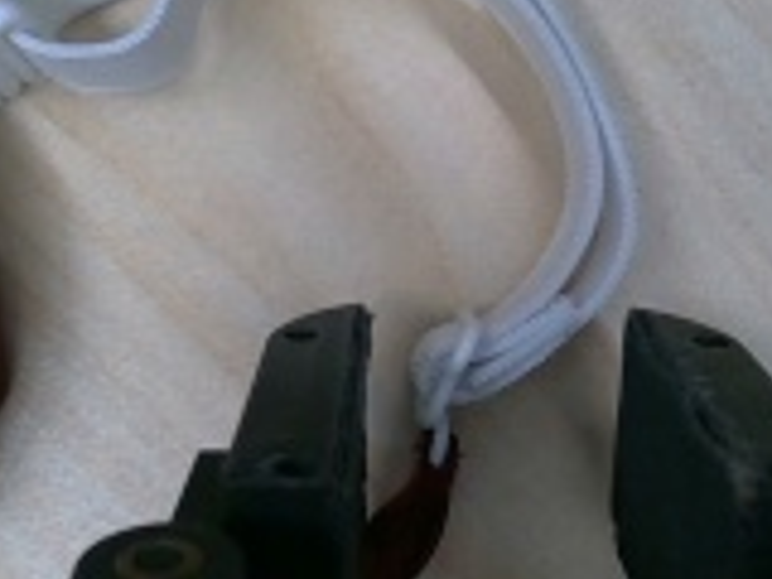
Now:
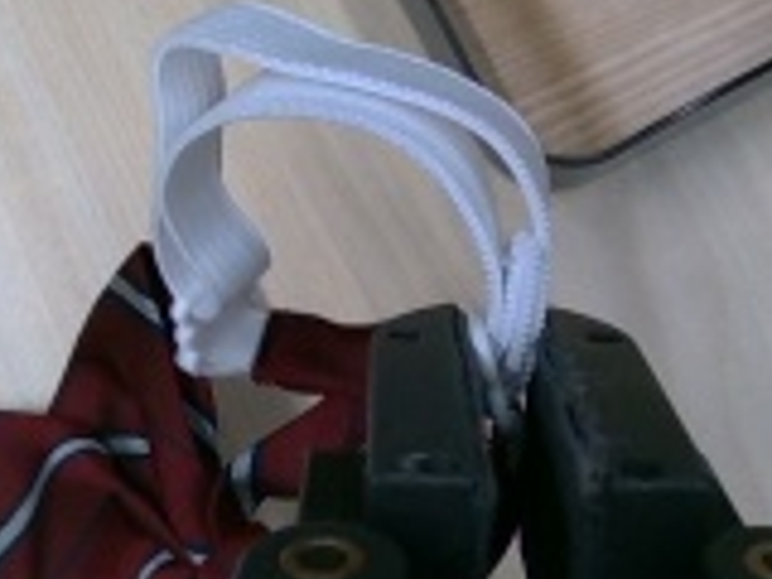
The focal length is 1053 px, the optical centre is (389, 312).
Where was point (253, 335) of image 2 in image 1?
moved
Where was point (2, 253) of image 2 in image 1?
out of view
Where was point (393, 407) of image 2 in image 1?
on the gripper
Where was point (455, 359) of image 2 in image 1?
on the gripper
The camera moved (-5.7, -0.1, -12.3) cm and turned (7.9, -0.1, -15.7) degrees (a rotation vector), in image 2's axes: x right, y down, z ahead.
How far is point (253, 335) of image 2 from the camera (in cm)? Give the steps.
Same point in image 1: it moved, so can't triangulate
Depth ≈ 16.4 cm
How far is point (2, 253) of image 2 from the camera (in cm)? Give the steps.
Same point in image 1: out of view, so can't triangulate
Depth ≈ 24.0 cm
